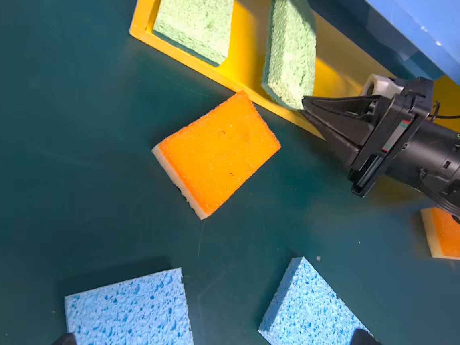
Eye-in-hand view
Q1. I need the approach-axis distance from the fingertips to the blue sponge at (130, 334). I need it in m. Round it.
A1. roughly 0.05 m

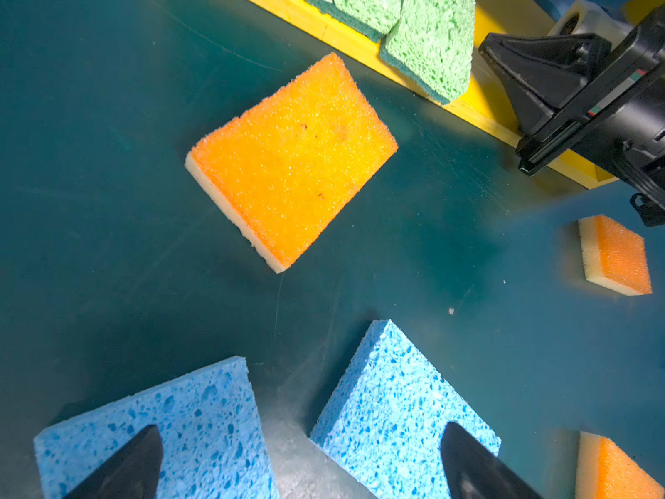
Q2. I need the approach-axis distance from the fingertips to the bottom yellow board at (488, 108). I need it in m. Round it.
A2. roughly 0.22 m

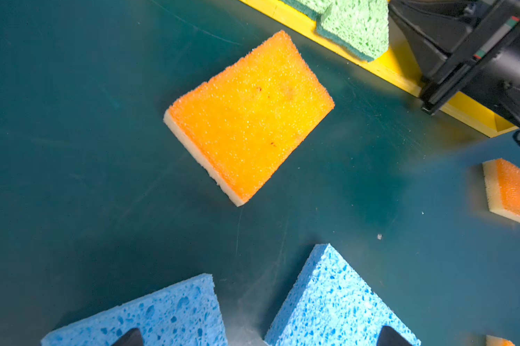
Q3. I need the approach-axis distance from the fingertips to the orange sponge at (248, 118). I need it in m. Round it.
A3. roughly 0.09 m

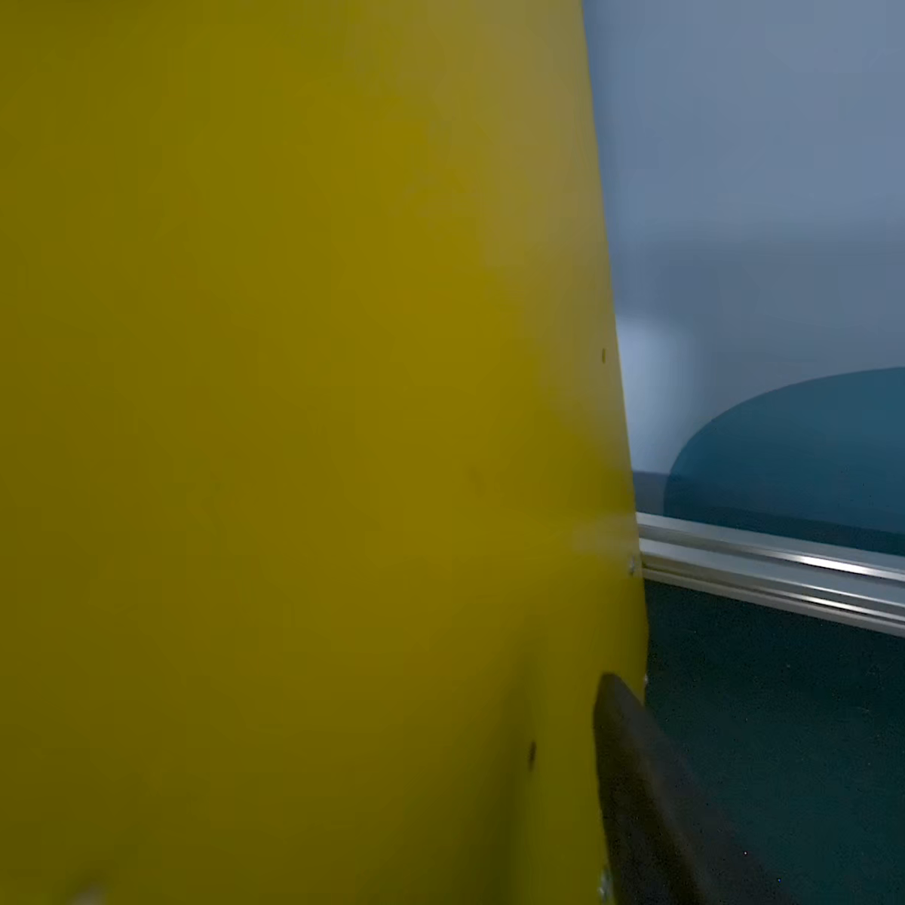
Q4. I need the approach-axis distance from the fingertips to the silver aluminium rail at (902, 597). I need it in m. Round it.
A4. roughly 0.13 m

